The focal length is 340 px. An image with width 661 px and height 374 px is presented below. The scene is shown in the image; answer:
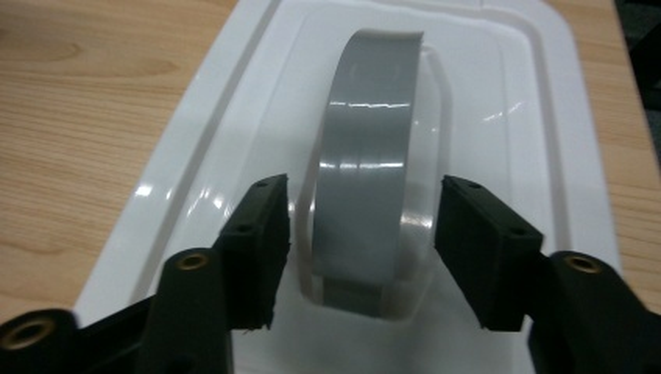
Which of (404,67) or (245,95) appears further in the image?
(245,95)

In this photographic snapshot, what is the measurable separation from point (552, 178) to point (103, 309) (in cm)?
17.6

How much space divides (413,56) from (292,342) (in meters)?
0.10

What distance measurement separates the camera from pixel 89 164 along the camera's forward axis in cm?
13.8

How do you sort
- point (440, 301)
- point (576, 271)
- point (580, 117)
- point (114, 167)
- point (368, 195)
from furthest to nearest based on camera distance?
point (580, 117), point (114, 167), point (440, 301), point (368, 195), point (576, 271)

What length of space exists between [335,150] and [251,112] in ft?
0.23

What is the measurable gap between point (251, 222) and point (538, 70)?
17.2cm

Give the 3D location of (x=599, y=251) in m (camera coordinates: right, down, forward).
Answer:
(0.103, 0.025, 0.128)

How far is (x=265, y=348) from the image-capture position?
0.11 m

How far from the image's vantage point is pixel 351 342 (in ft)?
0.36

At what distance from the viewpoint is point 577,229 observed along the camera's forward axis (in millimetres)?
132

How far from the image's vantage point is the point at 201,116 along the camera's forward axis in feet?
0.49

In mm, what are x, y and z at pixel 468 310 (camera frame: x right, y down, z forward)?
(48, 43, 116)

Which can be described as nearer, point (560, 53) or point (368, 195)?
point (368, 195)

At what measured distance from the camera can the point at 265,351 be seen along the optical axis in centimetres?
10.9

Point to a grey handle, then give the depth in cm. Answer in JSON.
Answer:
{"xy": [371, 170], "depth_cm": 9.6}

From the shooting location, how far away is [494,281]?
70 mm

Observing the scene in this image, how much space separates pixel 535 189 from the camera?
139mm
